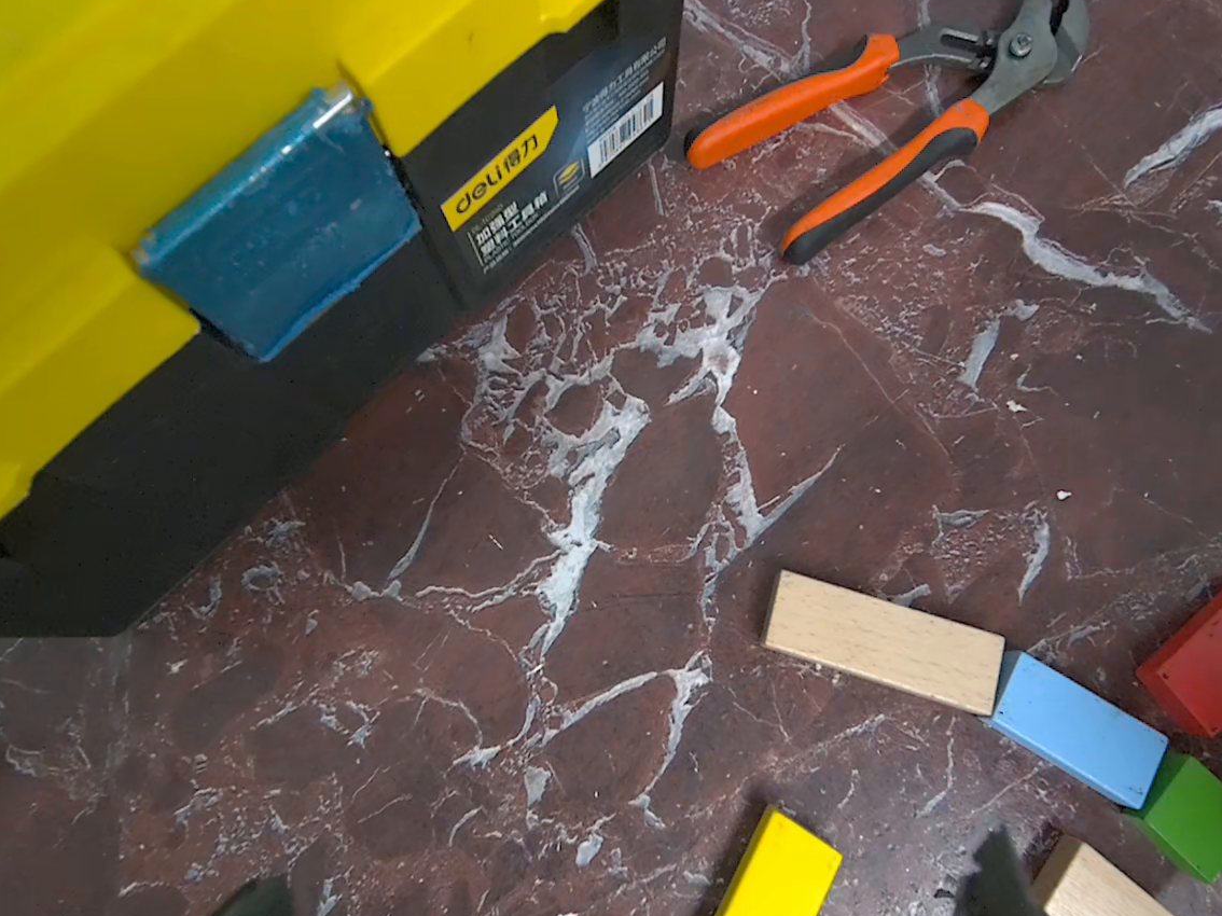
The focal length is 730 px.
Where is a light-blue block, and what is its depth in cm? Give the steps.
Position in the image: (1054, 717)
Edges: (1053, 764), (1095, 694)
Size in the image = √((1095 - 1053)² + (764 - 694)²) = 82 px
True size ≈ 3.0 cm
Depth = focal length · true size / size in the image = 730 · 3.0 / 82 = 26.7 cm
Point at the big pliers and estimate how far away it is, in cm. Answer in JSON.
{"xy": [1025, 56], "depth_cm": 33.7}
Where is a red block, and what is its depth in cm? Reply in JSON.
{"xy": [1219, 663], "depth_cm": 28.0}
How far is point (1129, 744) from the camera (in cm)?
27.6
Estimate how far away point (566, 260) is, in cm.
33.9
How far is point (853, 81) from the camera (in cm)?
33.5
